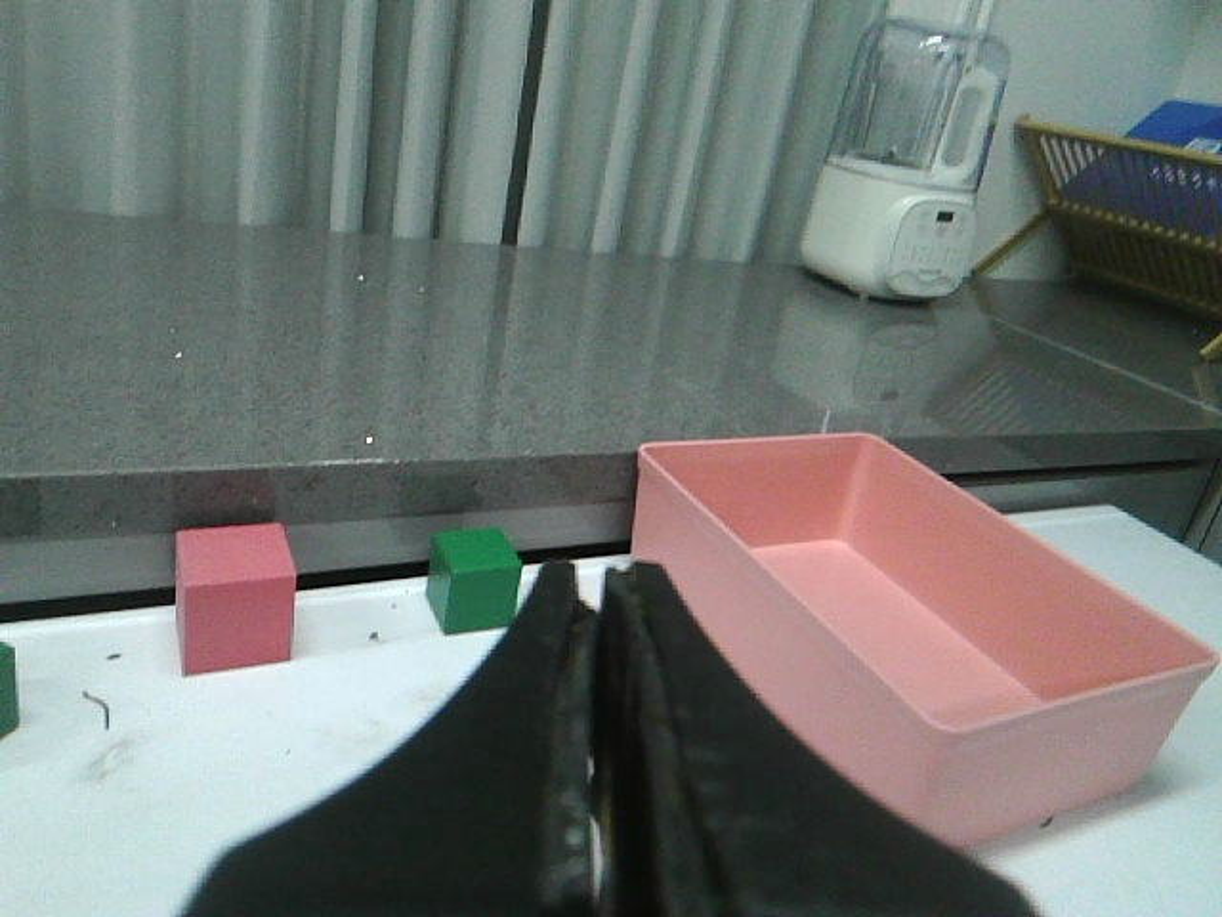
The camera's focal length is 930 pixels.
(1) If the green cube at <472, 564> shifted slightly right in the frame, would the horizontal distance between the green cube at <472, 564> and the pink cube at <235, 577> shrink?
1: yes
2: no
Solution: 2
(2) Would sliding the pink cube at <235, 577> rightward in the image start closing the horizontal gap to the green cube at <472, 564>?
1: yes
2: no
Solution: 1
(3) Splitting the photo down the middle, which half would be wrong to throw away if the pink bin at <990, 688> is needed, left or right?
1: right
2: left
Solution: 1
